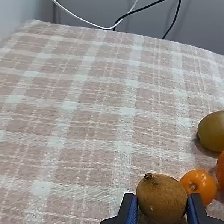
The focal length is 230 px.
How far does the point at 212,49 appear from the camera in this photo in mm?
464

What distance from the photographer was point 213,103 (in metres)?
0.21

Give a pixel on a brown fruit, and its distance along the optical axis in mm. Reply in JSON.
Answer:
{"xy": [161, 198], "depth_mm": 108}

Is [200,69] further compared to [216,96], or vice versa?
[200,69]

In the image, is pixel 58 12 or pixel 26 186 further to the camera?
pixel 58 12

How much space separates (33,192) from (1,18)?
0.23 meters

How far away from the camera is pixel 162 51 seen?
27.5 centimetres

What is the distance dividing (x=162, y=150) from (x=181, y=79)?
10.0 cm

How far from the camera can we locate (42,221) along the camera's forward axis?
0.12m

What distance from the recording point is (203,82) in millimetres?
236

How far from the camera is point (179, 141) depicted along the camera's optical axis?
0.17 metres

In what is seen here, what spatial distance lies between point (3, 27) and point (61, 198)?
0.801 ft

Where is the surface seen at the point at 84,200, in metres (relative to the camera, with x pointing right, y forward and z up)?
(-0.018, 0.128, -0.051)

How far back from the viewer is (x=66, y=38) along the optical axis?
27.4 centimetres

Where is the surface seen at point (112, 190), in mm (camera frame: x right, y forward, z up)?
(-1, 135, -47)

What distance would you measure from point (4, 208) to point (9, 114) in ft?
0.26

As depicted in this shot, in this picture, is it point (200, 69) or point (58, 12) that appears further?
point (58, 12)

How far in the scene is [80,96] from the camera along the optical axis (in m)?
0.20

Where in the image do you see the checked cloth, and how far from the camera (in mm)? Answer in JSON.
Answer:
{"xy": [16, 124], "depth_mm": 168}

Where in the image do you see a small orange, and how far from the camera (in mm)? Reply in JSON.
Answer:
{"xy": [199, 185], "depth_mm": 120}
